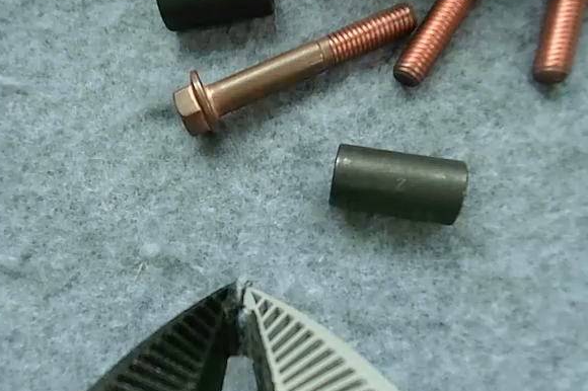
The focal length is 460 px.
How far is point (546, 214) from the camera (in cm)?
12.9
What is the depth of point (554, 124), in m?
0.131
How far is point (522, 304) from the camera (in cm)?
12.8
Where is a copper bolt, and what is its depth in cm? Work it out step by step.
Position in the image: (201, 105)
Opposite edges: (179, 113), (384, 10)
Size in the image = √((384 - 179)² + (113 - 10)²) = 229 px
True size ≈ 6.8 cm
Depth = focal length · true size / size in the image = 460 · 6.8 / 229 = 13.7 cm
